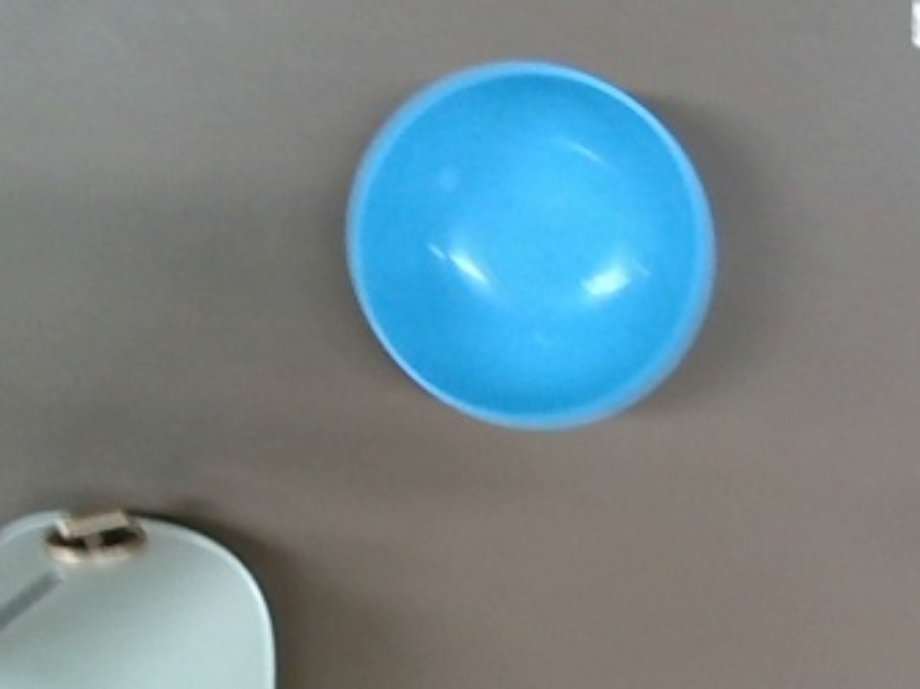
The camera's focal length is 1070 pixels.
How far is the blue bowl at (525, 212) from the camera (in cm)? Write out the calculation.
Real size ≈ 13.5 cm
Opposite edges: (347, 245), (712, 245)
Size in pixels = 712 - 347 = 365 px
Depth = focal length * real size / size in pixels = 1070 * 13.5 / 365 = 39.6 cm
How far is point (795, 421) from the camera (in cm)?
46.5
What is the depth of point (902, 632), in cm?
49.0
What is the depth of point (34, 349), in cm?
46.9
